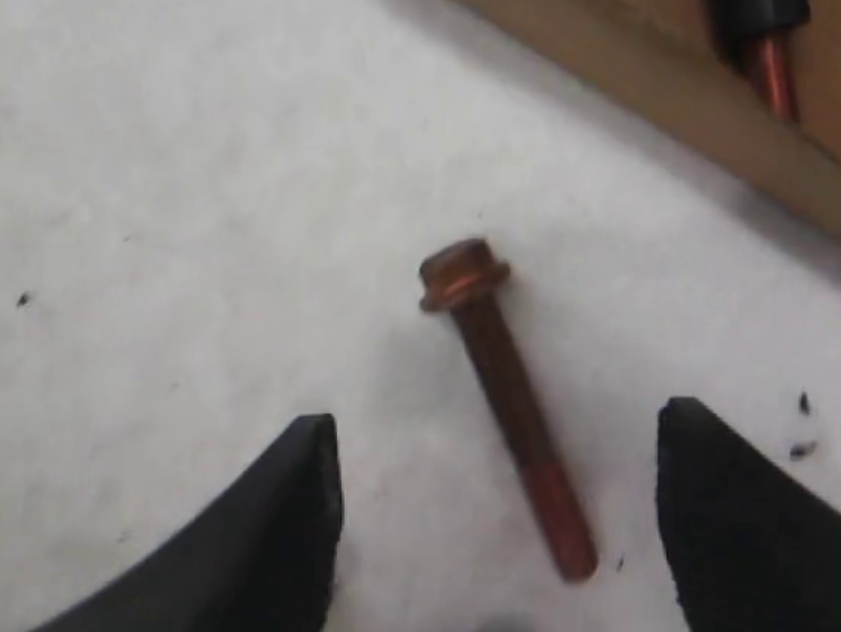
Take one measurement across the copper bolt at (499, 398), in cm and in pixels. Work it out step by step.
Physical size ≈ 7.2 cm
Opposite edges: (451, 245), (545, 543)
Size in pixels = √((545 − 451)² + (543 − 245)²) = 312 px
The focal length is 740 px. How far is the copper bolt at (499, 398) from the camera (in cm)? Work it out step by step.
Depth = focal length × physical size / size in pixels = 740 × 7.2 / 312 = 17.1 cm
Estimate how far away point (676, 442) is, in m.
0.110
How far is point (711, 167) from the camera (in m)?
0.167
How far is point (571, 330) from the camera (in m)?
0.168
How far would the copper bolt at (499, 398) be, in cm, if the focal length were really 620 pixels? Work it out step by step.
Depth = focal length × physical size / size in pixels = 620 × 7.2 / 312 = 14.3 cm
